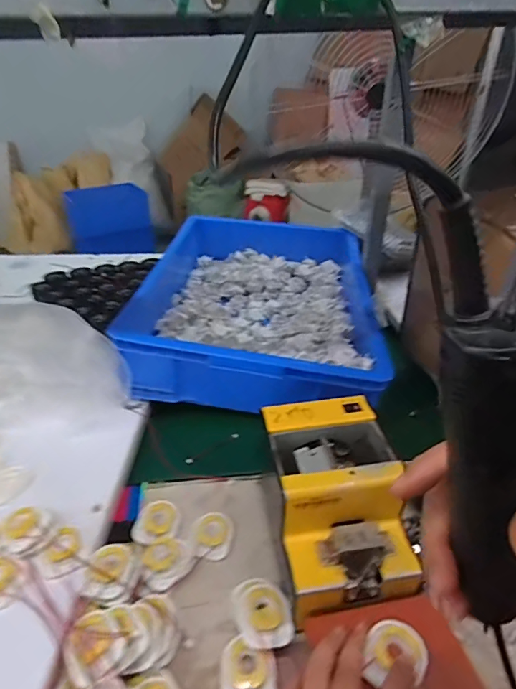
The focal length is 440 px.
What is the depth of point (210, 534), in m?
0.529
